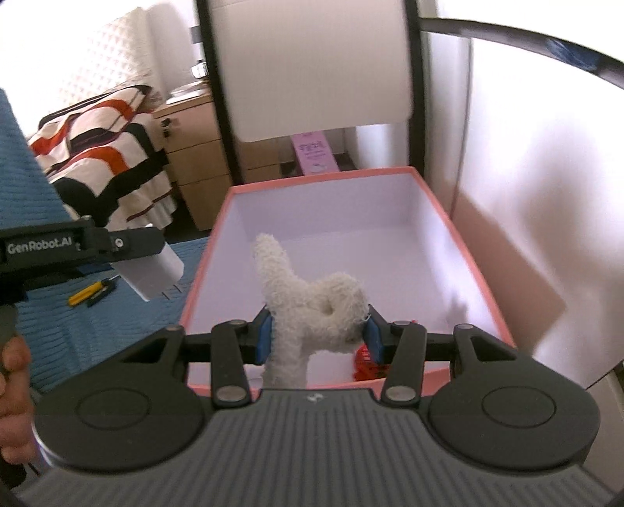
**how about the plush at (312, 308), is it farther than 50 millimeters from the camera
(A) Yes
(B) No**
(A)

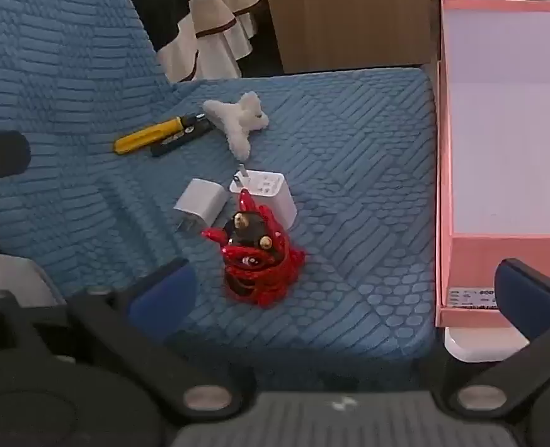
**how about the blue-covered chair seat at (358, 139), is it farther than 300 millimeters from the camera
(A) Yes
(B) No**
(A)

